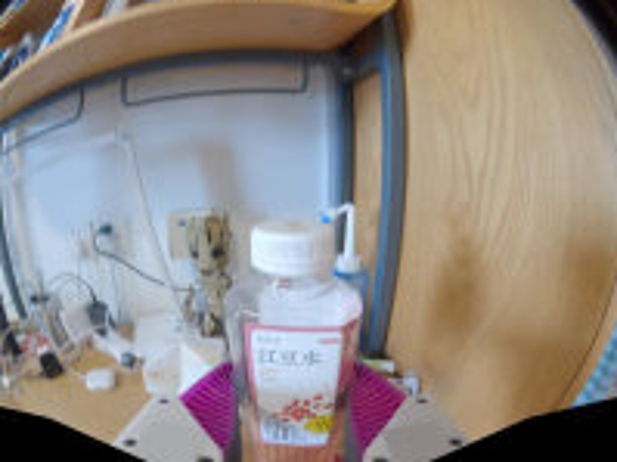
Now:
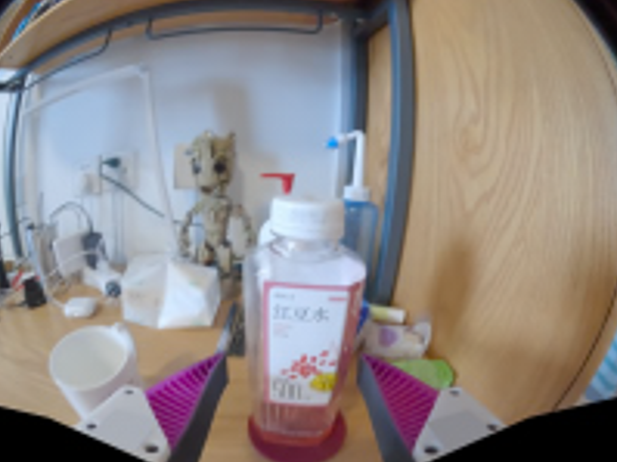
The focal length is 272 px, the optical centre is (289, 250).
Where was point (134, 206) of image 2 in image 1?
[134, 276]
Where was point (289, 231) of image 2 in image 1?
moved
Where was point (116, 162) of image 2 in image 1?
[108, 229]
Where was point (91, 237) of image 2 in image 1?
[96, 308]
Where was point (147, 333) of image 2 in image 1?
hidden
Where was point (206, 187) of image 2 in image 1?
[206, 270]
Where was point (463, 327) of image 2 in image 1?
[444, 385]
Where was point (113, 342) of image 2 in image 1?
hidden
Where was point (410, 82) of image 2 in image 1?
[400, 153]
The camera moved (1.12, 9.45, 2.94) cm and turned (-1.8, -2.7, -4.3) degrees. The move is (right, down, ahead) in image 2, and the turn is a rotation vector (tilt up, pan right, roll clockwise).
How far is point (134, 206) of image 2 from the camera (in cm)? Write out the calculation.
In image 1: (134, 276)
Lens distortion: too large to triangulate
Estimated depth: about 48.0 cm
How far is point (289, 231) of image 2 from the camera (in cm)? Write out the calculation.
In image 1: it moved, so can't triangulate
Estimated depth: about 13.0 cm
